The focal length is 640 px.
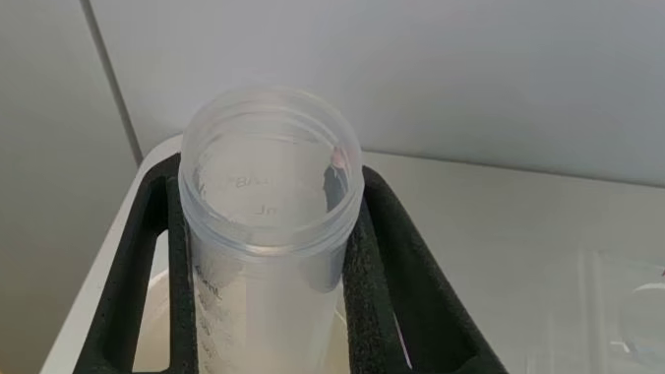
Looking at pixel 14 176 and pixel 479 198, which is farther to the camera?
pixel 14 176

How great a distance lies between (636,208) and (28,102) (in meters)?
0.361

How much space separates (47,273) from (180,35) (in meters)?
0.386

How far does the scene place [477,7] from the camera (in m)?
0.284

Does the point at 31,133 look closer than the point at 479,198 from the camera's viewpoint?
No

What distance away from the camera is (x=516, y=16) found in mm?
285

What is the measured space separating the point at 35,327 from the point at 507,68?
0.646m

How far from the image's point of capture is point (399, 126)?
34.8 centimetres

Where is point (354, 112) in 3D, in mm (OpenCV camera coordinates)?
(10, -39, 345)

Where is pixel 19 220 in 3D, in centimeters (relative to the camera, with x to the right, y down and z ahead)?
(-28.9, 3.1, 54.6)

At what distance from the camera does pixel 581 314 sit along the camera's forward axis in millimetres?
294

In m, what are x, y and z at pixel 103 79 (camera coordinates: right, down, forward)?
(-0.137, -0.065, 0.364)

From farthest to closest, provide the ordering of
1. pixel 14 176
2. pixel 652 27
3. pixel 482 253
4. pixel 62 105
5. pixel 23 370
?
pixel 23 370
pixel 14 176
pixel 62 105
pixel 482 253
pixel 652 27

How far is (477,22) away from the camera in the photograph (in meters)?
0.290

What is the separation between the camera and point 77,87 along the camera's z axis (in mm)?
376

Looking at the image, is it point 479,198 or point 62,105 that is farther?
point 62,105

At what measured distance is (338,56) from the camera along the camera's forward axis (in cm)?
31.8

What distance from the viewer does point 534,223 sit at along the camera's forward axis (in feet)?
1.080

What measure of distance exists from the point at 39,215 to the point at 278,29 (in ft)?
1.082

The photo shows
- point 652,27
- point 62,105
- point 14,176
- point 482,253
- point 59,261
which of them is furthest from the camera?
point 59,261

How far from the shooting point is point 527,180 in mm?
346

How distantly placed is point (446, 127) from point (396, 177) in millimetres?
36

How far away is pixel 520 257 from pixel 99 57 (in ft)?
0.811
